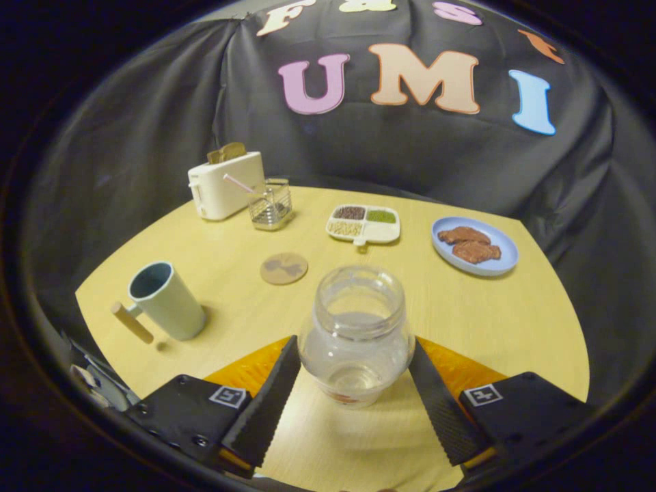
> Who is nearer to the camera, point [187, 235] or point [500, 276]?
point [500, 276]
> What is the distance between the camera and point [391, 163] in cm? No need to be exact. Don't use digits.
sixty-eight centimetres
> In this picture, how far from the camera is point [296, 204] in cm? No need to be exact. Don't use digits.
sixty-one centimetres
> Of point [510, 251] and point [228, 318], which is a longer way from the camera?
point [510, 251]
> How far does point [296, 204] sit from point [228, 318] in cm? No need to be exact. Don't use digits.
forty centimetres
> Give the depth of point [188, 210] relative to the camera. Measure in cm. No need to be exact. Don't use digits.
seventy centimetres
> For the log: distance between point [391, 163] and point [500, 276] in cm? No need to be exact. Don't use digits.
fifty-three centimetres
